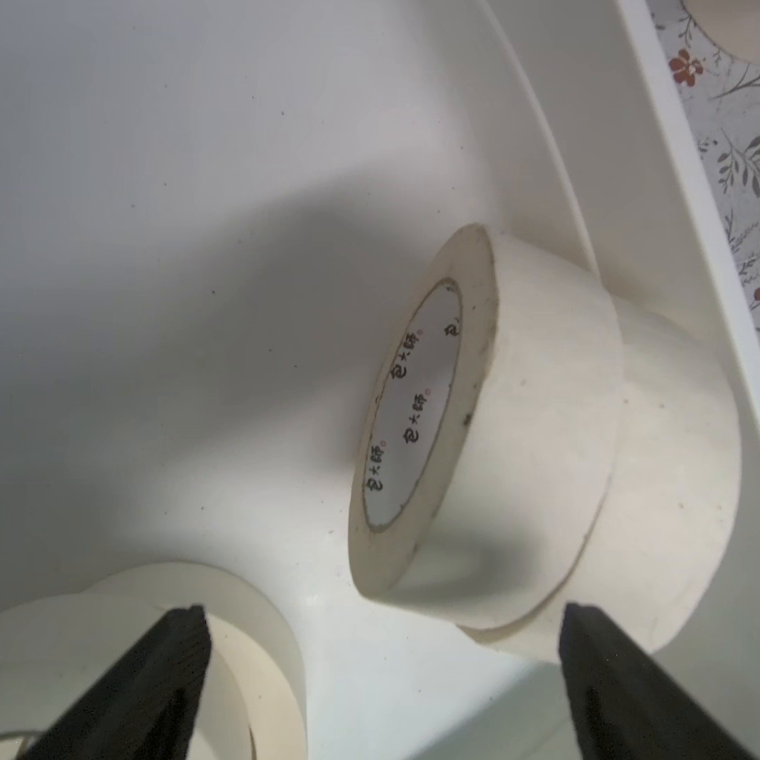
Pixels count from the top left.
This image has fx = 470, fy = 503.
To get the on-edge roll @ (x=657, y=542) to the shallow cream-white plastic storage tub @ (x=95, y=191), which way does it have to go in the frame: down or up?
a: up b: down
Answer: a
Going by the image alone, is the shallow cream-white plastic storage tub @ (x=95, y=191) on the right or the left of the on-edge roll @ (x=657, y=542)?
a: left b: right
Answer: a
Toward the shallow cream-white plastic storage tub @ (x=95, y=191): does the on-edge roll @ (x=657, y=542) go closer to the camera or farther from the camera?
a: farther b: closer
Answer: a
